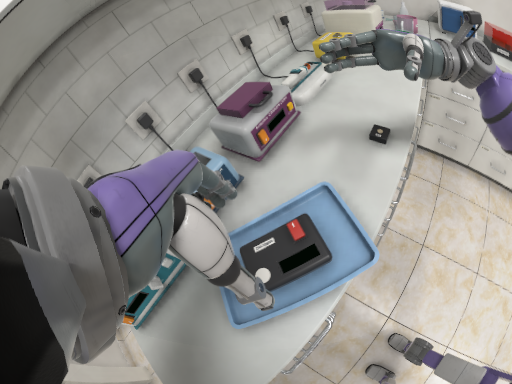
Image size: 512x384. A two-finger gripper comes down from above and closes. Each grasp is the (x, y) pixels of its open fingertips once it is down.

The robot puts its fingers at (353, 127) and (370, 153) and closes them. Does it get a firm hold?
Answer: No

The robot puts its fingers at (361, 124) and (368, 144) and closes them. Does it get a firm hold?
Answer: No

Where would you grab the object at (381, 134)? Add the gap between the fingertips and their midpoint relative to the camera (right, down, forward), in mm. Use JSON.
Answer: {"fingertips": [[366, 132], [392, 140]], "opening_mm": 61, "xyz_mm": [262, -118, 357]}

